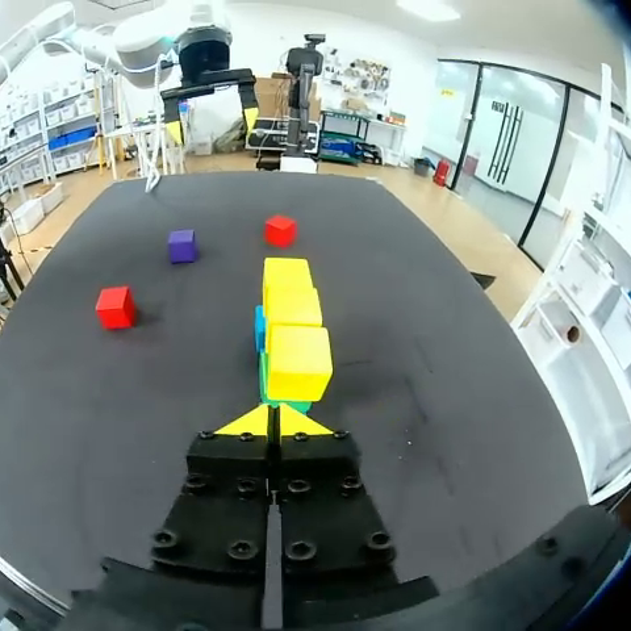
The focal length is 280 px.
Would you be wrong to say the purple cube at (180,242) is in neither the centre nor the left of the picture? Answer: Yes.
With one ping from a sonar on the camera, would it pick up the echo off the yellow cube at (300,355) before the one off the purple cube at (180,242)? Answer: Yes.
To slide the red cube at (116,309) toward the centre of the photo, which side of it should you push on, left or right? Answer: Left.
Going straight to the red cube at (116,309) from the yellow cube at (300,355), does the wrist move toward the image's left or right side? Answer: Left.
If the arm must stay on the far side of the yellow cube at (300,355) from the purple cube at (180,242), which side of the yellow cube at (300,355) should it be on, left or right? Answer: Right.
